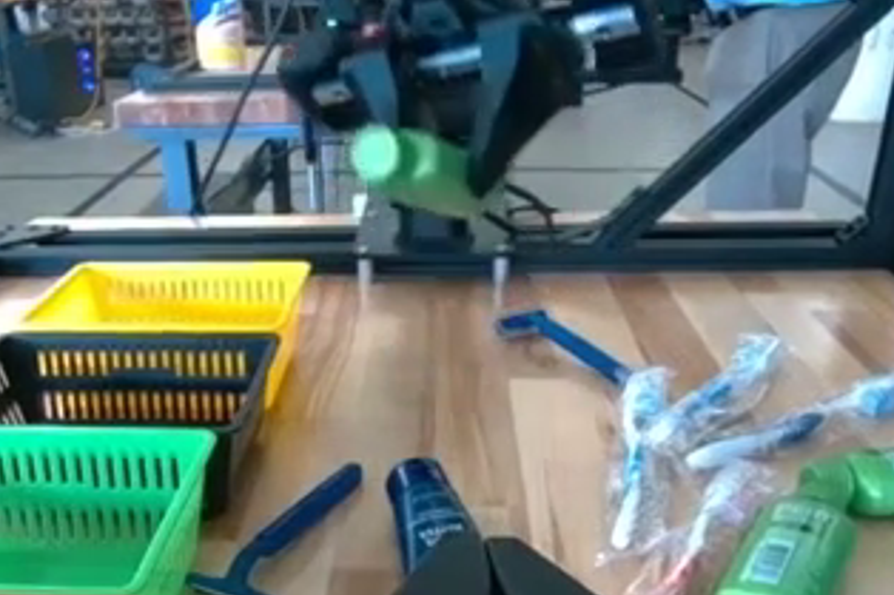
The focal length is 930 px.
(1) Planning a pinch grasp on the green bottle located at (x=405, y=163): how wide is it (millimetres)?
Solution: 32 millimetres
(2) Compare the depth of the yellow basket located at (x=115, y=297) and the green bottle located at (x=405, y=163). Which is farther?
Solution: the yellow basket
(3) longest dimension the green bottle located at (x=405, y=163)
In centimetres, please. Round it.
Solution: 5 centimetres
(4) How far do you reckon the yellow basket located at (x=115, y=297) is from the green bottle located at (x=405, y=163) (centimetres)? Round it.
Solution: 29 centimetres
